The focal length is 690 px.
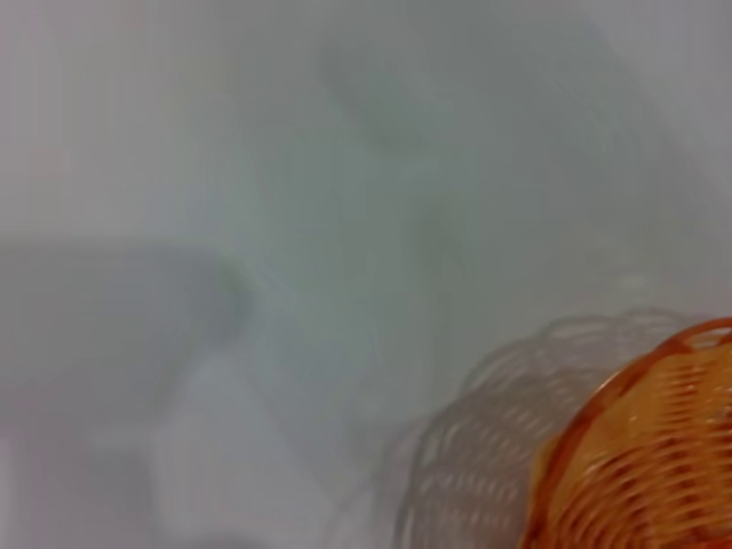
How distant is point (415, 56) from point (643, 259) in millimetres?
110

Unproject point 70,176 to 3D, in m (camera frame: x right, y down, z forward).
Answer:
(-0.082, -0.029, 0.201)

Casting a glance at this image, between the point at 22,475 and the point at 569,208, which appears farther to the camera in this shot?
the point at 569,208

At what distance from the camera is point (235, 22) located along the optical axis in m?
0.226

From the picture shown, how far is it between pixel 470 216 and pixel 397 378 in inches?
2.44

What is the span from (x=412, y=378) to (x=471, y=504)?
0.042 m

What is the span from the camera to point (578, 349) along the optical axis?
0.785 ft

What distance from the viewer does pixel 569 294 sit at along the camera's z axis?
0.799 feet

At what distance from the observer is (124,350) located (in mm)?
195

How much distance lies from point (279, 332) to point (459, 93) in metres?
0.107

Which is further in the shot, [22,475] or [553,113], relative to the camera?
[553,113]

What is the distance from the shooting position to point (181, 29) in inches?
8.65

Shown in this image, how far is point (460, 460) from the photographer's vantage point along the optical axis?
0.217 m

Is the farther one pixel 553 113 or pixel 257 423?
pixel 553 113

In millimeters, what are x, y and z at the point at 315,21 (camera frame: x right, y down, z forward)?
(-15, -86, 235)

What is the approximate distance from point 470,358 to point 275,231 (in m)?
0.075

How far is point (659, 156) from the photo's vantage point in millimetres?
268

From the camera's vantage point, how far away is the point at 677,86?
0.279 meters

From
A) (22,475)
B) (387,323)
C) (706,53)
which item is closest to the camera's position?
(22,475)

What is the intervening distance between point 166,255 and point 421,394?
88 millimetres

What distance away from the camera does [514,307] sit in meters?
0.236

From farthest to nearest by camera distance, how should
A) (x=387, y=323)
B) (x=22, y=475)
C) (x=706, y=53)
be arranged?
(x=706, y=53)
(x=387, y=323)
(x=22, y=475)

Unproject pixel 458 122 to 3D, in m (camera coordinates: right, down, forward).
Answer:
(0.035, -0.054, 0.243)
